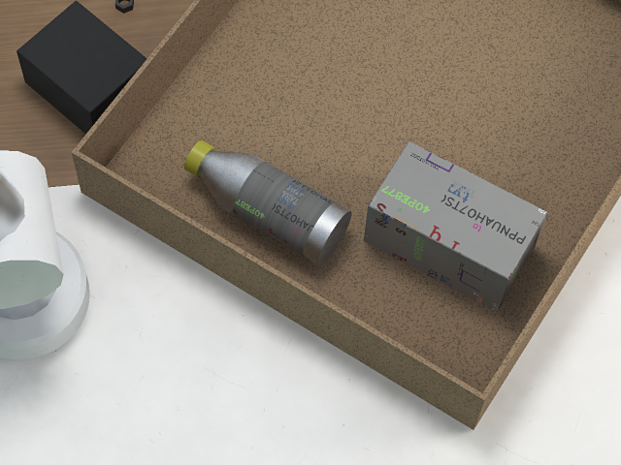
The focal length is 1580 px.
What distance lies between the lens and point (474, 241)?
1.29m

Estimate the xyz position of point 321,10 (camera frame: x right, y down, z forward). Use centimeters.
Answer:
(1.0, -20.8, 147.0)

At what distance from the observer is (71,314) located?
4.270 feet

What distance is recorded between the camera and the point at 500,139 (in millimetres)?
1416

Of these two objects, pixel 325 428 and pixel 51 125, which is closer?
pixel 325 428

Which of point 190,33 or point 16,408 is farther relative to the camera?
point 190,33

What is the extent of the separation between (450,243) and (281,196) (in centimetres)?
14.9

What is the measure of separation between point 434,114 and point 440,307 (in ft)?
0.62

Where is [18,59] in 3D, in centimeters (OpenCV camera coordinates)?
(-25.8, -15.3, 139.6)

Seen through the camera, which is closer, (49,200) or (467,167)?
(49,200)

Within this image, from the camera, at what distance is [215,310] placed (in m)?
1.34

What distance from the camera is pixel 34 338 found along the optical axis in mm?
1290

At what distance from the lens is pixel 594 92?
1.44 meters

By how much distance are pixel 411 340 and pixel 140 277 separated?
23.9 cm

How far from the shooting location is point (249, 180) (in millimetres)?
1332

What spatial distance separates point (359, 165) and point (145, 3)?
0.855ft

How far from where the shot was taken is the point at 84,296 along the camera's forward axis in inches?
51.75

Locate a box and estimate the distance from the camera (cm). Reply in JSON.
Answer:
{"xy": [79, 65], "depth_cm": 137.7}
